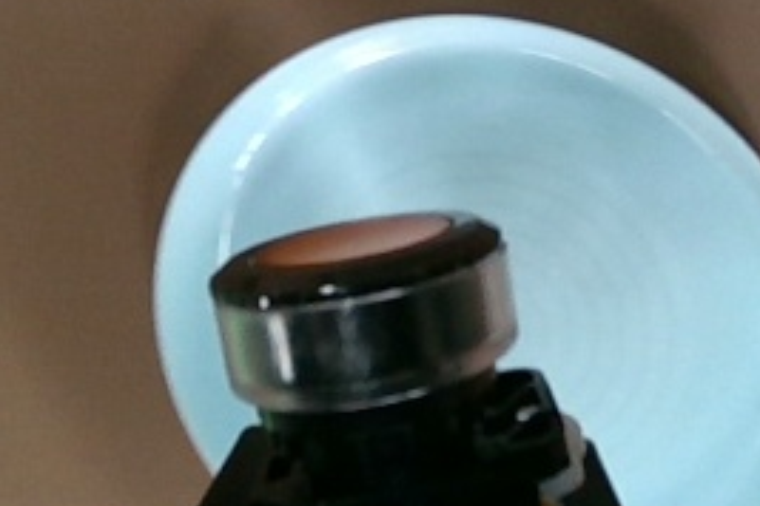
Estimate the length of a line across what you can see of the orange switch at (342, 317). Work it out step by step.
Actual size ≈ 3.6 cm
Edge pixels: (220, 342), (510, 284)
Size in the image = √((510 - 220)² + (342 - 284)²) = 296 px
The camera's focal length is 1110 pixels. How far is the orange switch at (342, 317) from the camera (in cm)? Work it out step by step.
Depth = focal length · actual size / size in the image = 1110 · 3.6 / 296 = 13.5 cm
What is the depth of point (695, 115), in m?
0.266
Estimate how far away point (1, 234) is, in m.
0.334
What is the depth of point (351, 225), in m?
0.152
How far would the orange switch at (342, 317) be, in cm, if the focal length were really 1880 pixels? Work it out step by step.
Depth = focal length · actual size / size in the image = 1880 · 3.6 / 296 = 22.9 cm
